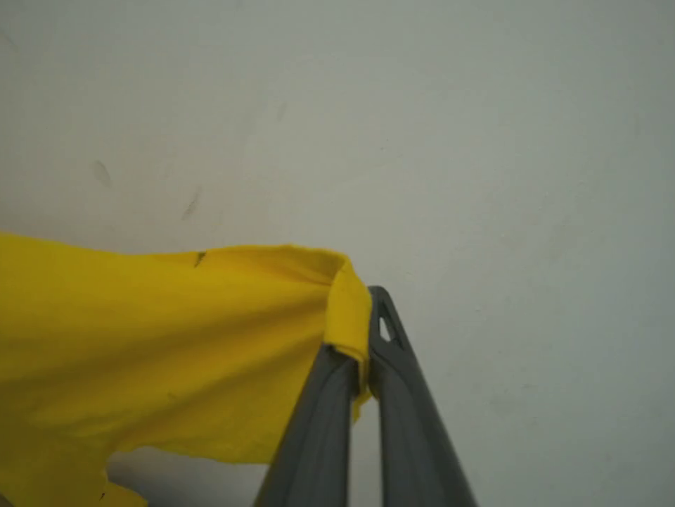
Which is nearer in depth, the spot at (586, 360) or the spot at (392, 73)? The spot at (392, 73)
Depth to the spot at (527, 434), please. Around 0.287 metres
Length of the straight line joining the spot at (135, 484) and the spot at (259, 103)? Around 0.392 metres
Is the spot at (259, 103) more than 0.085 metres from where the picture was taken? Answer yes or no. Yes
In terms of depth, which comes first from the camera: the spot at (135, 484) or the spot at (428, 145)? The spot at (428, 145)
